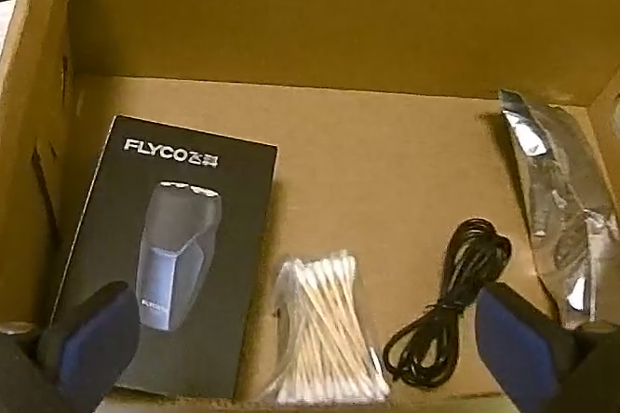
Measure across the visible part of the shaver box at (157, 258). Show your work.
Physical size ≈ 7.9 cm
Endpoints: (74, 241), (256, 279)
Size in pixels = sqrt((256 - 74)^2 + (279 - 241)^2) = 186 px
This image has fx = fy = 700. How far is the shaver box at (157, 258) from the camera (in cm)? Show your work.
Depth = focal length * physical size / size in pixels = 700 * 7.9 / 186 = 29.7 cm
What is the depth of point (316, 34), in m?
0.368
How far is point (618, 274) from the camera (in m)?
0.312
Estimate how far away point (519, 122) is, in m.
0.369
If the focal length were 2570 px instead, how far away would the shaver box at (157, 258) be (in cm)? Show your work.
Depth = focal length * physical size / size in pixels = 2570 * 7.9 / 186 = 109.2 cm
